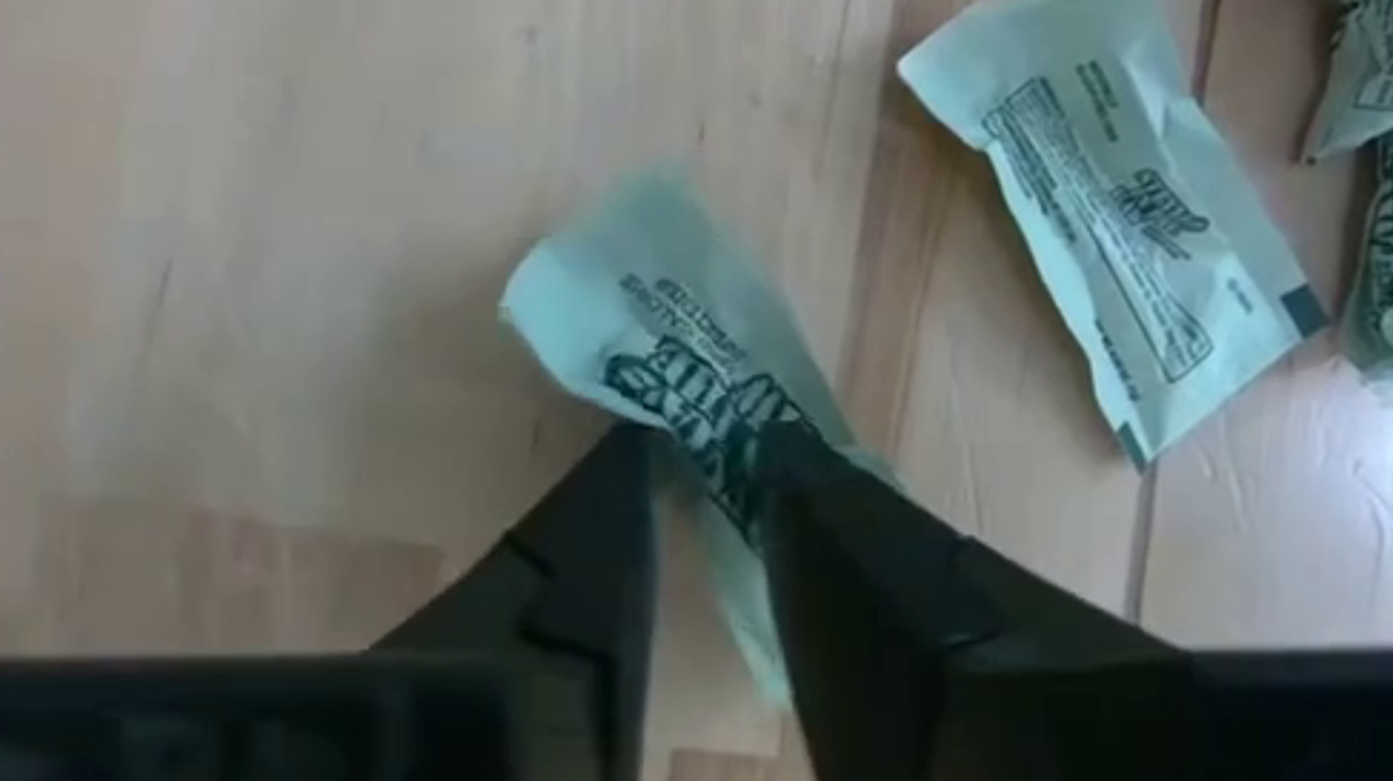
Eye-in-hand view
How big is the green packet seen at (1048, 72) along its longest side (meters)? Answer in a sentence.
Lengthwise, the green packet seen at (1048, 72) comes in at around 0.058 meters.
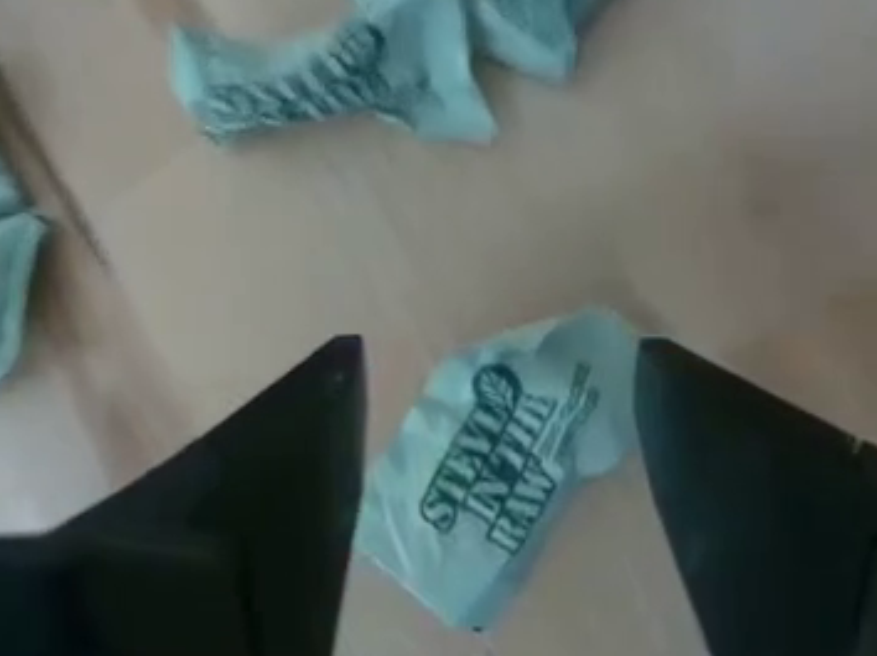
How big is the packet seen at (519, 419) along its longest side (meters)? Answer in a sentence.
Lengthwise, the packet seen at (519, 419) comes in at around 0.058 meters.
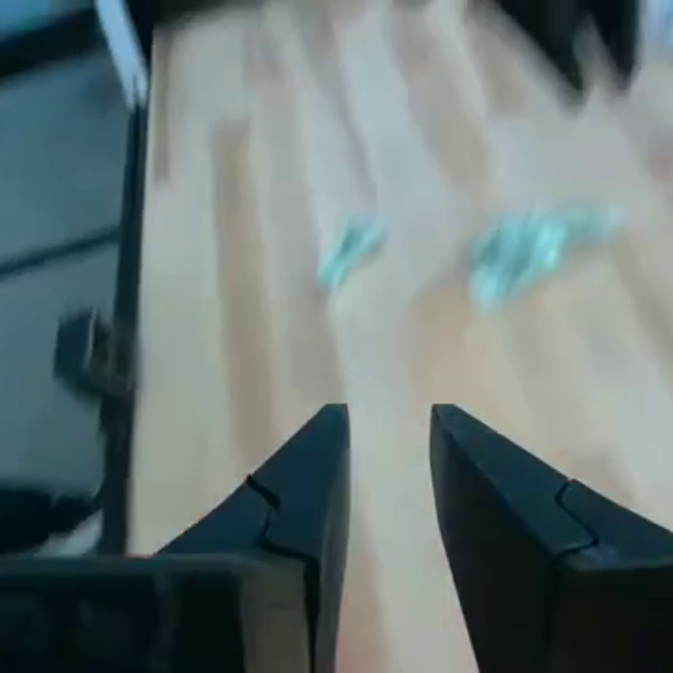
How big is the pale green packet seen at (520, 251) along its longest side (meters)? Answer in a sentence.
Lengthwise, the pale green packet seen at (520, 251) comes in at around 0.092 meters.
